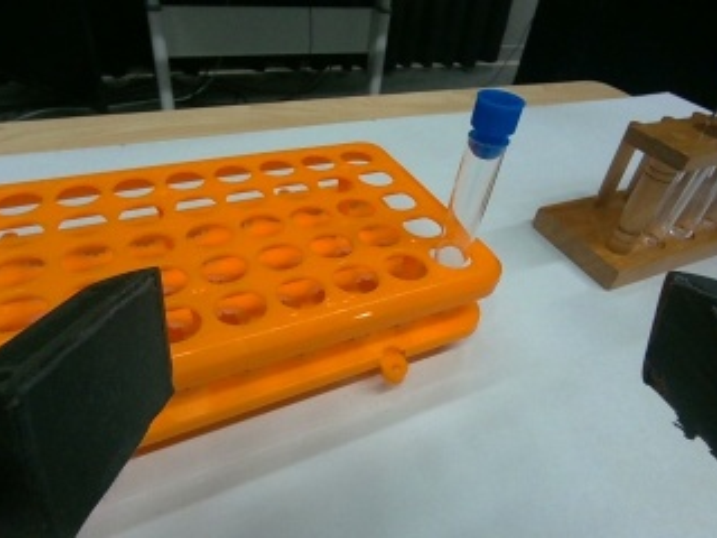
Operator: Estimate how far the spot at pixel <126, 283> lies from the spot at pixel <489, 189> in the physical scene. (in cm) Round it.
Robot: 14 centimetres.
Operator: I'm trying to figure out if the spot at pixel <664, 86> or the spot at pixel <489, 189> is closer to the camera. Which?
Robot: The spot at pixel <489, 189>.
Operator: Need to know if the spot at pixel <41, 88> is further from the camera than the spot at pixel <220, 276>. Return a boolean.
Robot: True
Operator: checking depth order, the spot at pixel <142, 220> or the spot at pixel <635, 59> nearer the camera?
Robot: The spot at pixel <142, 220>.
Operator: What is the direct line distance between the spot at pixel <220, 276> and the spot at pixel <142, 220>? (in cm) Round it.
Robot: 5 centimetres.
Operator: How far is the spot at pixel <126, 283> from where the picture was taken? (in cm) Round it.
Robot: 8 centimetres.
